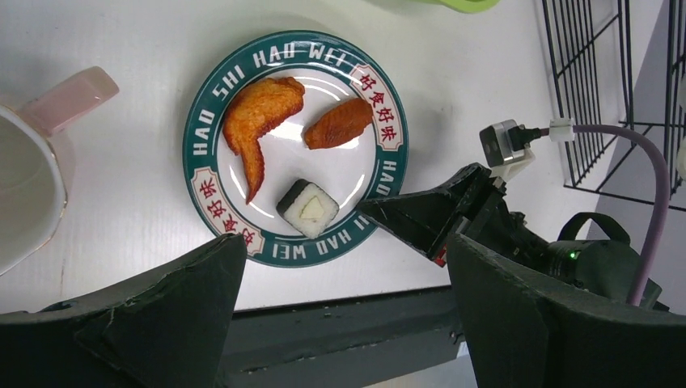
In the left-right direction, the mug at (31, 183) is displaced from the claw by 201 millimetres to the left.
The forward offset of the mug at (31, 183) from the gripper's fingertips along the tool axis is 66 millimetres.
